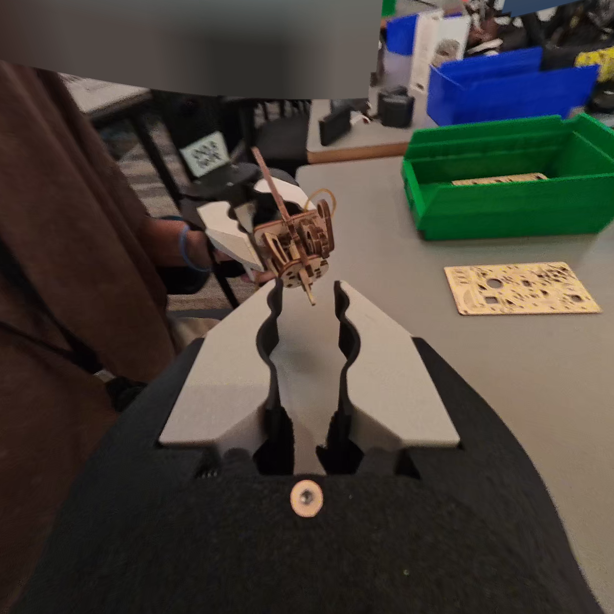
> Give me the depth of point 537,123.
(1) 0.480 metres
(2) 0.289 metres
1
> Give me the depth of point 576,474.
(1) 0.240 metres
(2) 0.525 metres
1
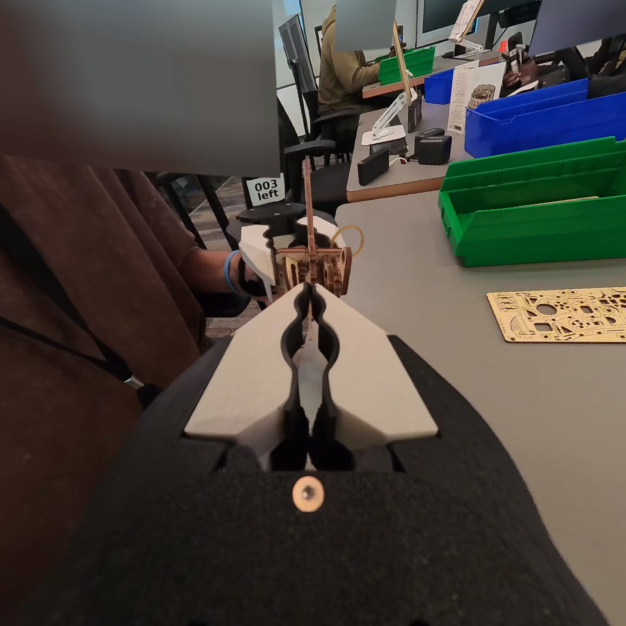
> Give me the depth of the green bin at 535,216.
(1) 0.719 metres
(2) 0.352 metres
2
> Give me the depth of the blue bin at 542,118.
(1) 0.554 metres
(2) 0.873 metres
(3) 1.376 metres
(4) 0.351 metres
1
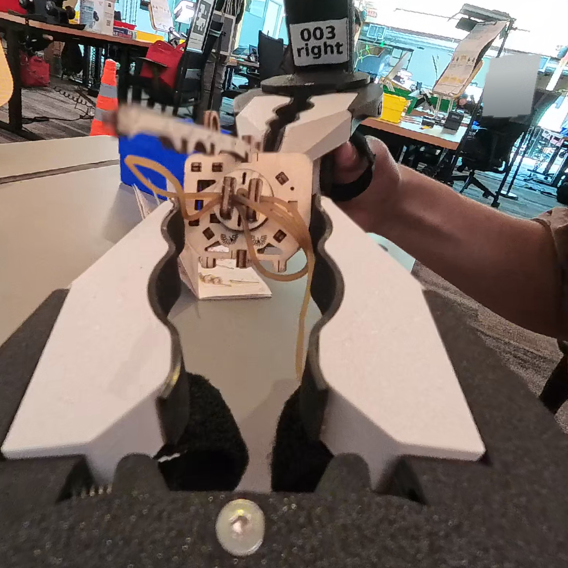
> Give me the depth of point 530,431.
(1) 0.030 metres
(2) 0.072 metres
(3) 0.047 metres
2
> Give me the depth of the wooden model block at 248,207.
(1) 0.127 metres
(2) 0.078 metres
1
